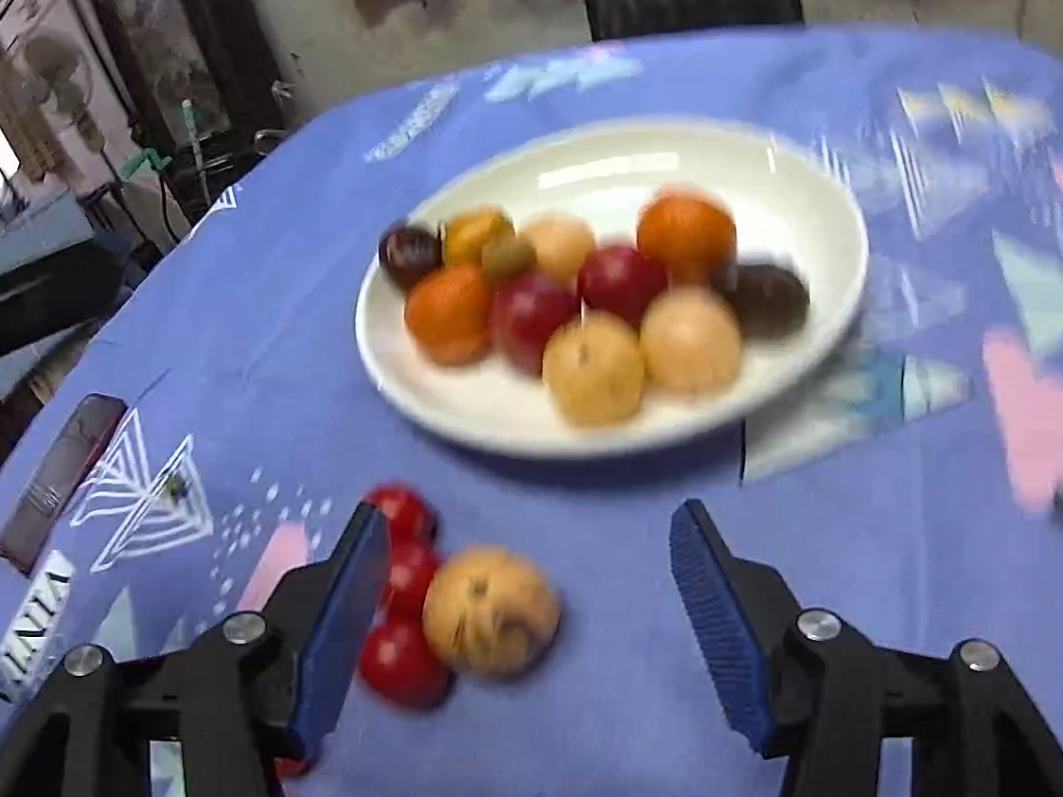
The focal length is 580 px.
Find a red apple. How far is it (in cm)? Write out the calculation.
Location: (531, 309)
Opposite edges: (503, 354), (553, 279)
Apparent size = √((553 - 503)² + (354 - 279)²) = 90 px
True size ≈ 3.8 cm
Depth = focal length · true size / apparent size = 580 · 3.8 / 90 = 24.5 cm
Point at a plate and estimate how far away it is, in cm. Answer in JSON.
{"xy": [794, 215], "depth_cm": 27.6}
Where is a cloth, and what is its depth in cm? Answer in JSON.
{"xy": [883, 463], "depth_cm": 18.6}
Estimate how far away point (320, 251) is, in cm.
42.3
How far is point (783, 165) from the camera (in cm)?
28.8
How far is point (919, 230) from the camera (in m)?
0.261
